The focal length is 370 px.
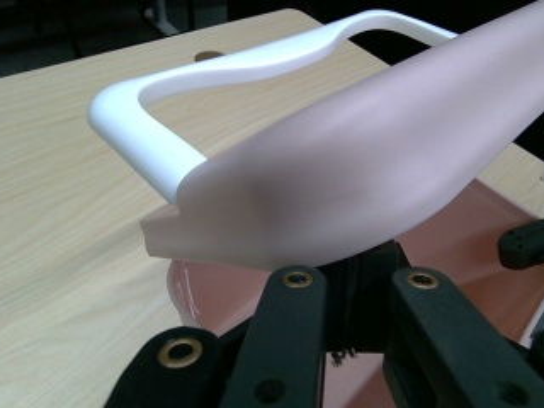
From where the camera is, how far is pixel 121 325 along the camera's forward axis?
0.30 metres

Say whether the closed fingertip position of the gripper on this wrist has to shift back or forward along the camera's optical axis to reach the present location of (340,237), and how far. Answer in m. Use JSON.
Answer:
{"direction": "back", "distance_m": 0.034}

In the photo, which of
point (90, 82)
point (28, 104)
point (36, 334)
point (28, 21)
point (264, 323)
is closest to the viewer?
point (264, 323)

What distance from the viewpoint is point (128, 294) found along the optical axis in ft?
1.03

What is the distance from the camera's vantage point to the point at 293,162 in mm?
75

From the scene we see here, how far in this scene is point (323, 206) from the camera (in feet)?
0.25

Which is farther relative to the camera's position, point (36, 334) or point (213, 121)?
point (213, 121)

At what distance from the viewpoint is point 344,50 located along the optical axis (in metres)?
0.62

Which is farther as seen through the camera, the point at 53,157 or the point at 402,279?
the point at 53,157

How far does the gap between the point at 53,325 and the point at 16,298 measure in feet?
0.13

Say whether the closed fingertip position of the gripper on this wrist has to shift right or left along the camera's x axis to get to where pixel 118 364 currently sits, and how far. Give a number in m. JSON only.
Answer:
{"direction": "left", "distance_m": 0.132}

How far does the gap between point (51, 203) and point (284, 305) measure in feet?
1.20

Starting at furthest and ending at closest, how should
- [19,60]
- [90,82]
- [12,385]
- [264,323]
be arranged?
[19,60] > [90,82] > [12,385] > [264,323]

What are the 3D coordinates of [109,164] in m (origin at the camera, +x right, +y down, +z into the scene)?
(-0.170, -0.042, 0.406)

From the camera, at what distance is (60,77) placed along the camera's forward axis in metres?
0.49

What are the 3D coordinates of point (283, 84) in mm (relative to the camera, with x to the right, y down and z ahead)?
(18, -174, 538)

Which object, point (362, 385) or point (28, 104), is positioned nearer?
point (362, 385)

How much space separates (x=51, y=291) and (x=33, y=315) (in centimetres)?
2.1

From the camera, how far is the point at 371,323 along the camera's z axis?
0.08 meters

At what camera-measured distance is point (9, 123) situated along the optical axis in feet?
1.41

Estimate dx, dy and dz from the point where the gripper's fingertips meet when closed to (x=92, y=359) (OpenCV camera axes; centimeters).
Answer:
(-15.0, 10.6, 16.9)

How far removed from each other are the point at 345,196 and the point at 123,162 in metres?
0.38

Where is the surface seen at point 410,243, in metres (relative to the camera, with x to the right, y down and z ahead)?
(0.130, 0.037, 0.336)

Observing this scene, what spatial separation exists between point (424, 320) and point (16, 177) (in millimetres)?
425

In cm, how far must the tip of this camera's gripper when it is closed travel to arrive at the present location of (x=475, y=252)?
22.5

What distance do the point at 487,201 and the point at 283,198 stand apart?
23.8cm

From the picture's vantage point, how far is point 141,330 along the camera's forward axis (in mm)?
297
